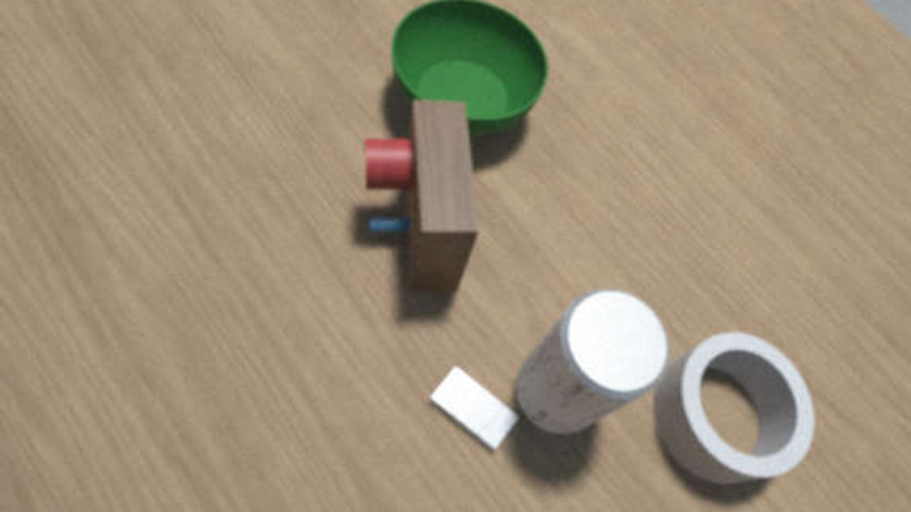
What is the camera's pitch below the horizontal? 63 degrees
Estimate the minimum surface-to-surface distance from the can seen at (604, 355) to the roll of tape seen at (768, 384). 43 mm
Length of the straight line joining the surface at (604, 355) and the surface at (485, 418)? 123 mm
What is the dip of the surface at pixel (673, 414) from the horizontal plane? 90 degrees
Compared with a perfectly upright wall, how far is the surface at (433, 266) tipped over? 0 degrees
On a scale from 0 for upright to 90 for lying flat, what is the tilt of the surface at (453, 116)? 90 degrees
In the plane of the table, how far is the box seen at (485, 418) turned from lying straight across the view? 38 degrees
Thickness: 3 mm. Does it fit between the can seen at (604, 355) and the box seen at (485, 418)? yes
